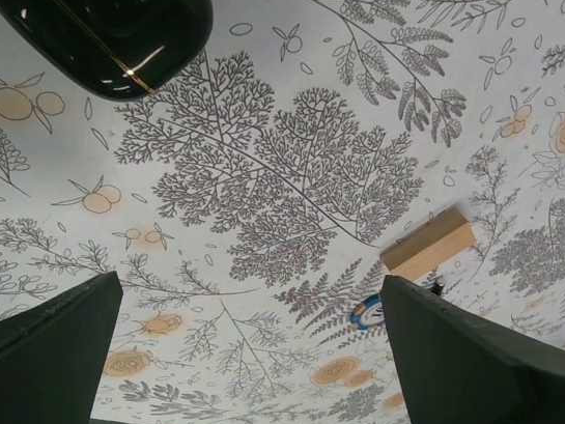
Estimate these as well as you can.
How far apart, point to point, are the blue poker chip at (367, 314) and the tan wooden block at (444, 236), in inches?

3.2 in

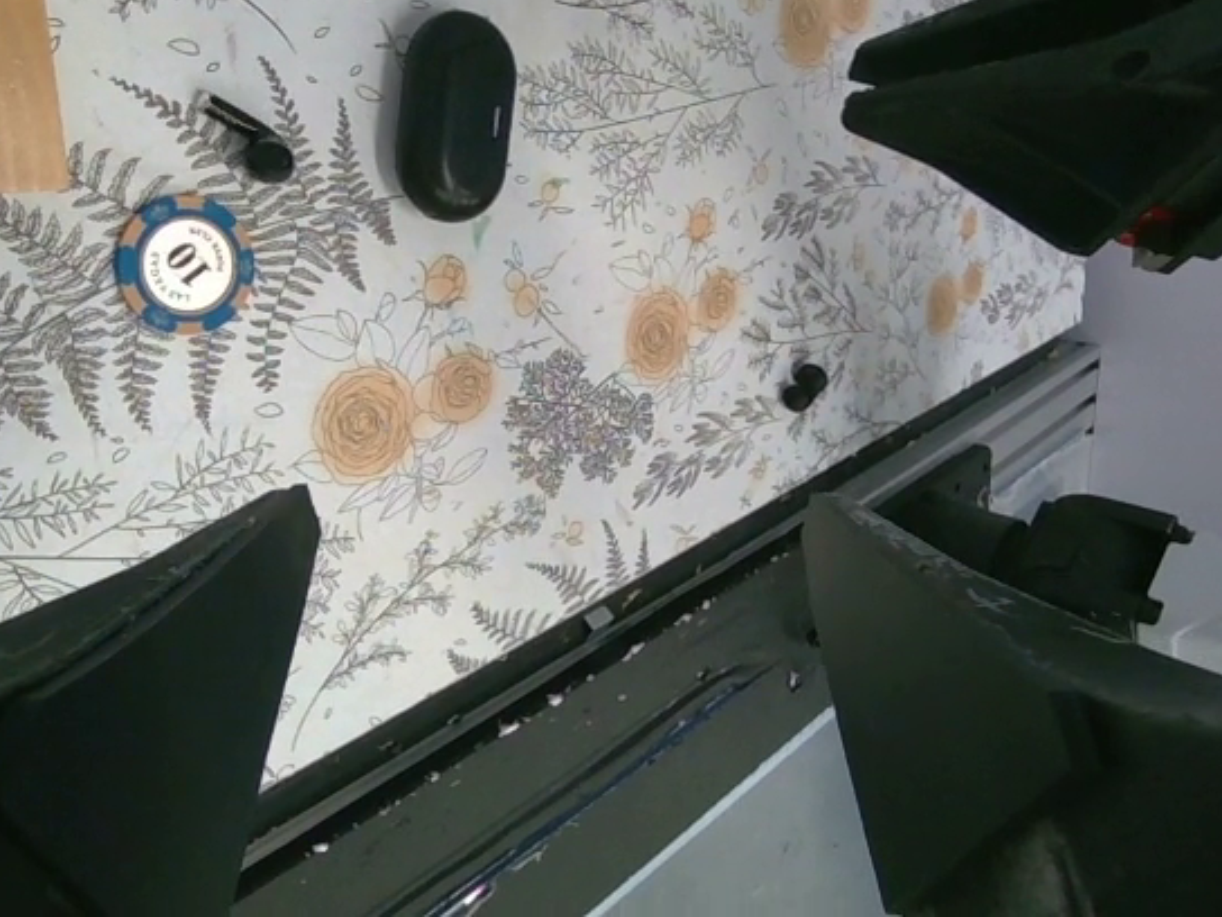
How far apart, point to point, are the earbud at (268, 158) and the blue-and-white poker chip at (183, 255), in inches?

1.4 in

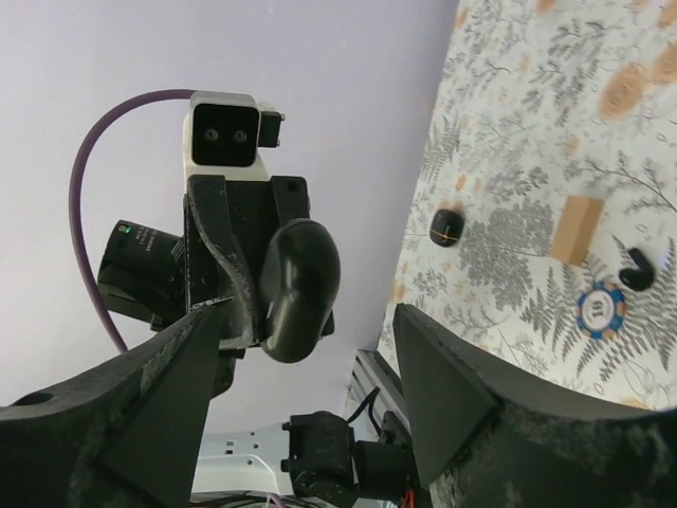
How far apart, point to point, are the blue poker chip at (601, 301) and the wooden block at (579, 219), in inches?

2.4 in

